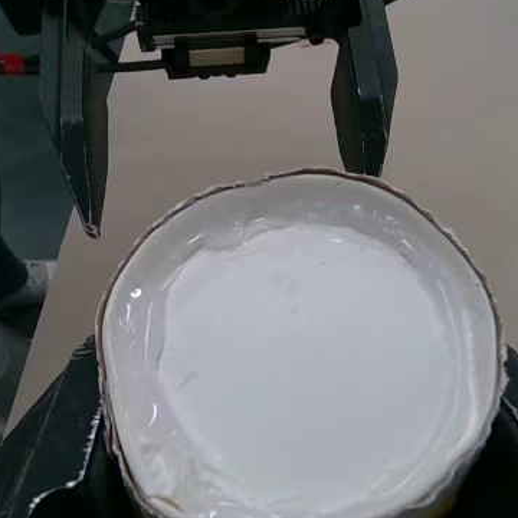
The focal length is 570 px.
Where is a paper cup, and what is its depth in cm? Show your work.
Position in the image: (300, 348)
Opposite edges: (101, 377), (502, 377)
Size in pixels = 502 - 101 = 401 px
Actual size ≈ 4.6 cm
Distance = focal length × actual size / size in pixels = 570 × 4.6 / 401 = 6.5 cm
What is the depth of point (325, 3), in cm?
16.7
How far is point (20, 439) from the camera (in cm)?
6.6
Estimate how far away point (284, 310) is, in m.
0.071
